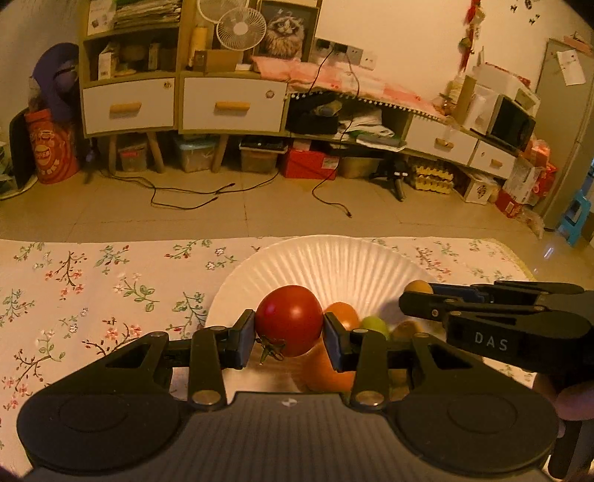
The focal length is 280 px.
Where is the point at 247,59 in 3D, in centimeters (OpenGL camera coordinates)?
(-16.3, 76.2, -87.9)

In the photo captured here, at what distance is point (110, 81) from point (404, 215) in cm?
123.2

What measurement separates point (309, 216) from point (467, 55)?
1.337 m

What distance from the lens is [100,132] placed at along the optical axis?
0.771m

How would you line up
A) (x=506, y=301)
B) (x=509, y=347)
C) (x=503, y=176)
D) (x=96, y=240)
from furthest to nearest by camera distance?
(x=503, y=176) → (x=96, y=240) → (x=506, y=301) → (x=509, y=347)

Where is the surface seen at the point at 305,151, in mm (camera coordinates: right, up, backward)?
(66, 403, -1037)

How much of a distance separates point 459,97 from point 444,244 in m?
1.180

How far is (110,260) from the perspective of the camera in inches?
8.96

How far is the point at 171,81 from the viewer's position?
733mm

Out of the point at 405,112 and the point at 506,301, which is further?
the point at 405,112

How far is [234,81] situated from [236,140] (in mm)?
257

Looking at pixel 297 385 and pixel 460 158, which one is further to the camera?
pixel 460 158

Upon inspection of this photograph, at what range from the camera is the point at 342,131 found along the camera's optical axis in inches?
39.34

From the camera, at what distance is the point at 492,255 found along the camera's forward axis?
0.348 meters

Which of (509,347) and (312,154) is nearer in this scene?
(509,347)

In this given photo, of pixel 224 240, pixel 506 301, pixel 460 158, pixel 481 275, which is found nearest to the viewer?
pixel 506 301

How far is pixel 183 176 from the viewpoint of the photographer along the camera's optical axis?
99.2 cm

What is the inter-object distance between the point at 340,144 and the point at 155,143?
726 mm

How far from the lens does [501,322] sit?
0.109 meters

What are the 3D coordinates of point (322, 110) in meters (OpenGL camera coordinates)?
(0.122, 0.522, -0.904)

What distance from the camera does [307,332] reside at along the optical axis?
0.431ft

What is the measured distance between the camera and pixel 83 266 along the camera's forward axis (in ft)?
0.707

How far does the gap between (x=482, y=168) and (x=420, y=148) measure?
50.9 centimetres
